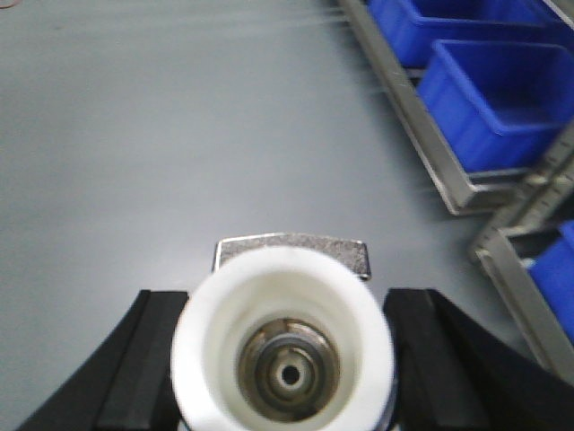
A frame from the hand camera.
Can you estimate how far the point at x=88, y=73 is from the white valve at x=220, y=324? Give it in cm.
About 198.2 cm apart.

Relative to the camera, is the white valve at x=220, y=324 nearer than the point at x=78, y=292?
yes

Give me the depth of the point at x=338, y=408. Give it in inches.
It's about 4.1 in away.

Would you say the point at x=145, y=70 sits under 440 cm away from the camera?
yes

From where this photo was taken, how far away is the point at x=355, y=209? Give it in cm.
143.9 cm or so.

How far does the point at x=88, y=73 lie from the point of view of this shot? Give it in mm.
Estimated at 1839 mm.

